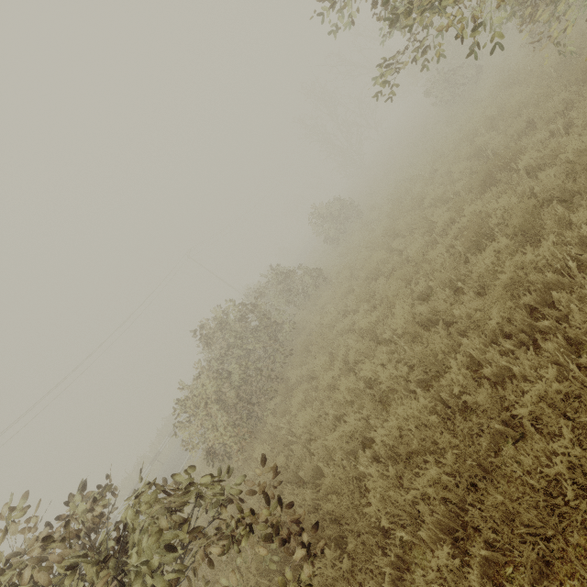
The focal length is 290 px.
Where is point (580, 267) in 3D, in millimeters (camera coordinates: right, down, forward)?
(3693, -337, 3781)

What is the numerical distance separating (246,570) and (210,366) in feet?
21.5

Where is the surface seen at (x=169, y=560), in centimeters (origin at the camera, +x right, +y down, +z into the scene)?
(-128, 275, 302)

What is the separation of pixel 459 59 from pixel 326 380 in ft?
67.7

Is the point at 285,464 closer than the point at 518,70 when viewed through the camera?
Yes

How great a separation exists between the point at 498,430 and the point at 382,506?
1.53 m

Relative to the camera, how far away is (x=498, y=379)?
3.68m

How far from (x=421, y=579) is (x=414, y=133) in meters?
24.4

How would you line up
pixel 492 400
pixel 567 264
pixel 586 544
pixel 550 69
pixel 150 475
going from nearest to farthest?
pixel 586 544, pixel 492 400, pixel 567 264, pixel 550 69, pixel 150 475

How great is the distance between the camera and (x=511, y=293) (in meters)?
4.01

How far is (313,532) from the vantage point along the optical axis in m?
3.72

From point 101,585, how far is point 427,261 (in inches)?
287

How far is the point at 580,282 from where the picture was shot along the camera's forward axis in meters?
3.57

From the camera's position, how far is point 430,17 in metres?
4.17

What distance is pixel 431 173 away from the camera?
1149 centimetres

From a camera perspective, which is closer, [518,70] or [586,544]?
[586,544]

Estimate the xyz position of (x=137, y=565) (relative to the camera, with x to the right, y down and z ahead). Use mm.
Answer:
(-1682, 2924, 3156)

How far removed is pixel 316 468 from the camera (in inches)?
221

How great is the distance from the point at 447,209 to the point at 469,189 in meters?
0.75

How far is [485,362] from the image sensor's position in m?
3.84

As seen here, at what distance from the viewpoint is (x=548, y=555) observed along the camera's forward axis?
2342 mm

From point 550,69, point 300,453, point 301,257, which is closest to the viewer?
point 300,453

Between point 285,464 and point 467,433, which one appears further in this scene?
point 285,464
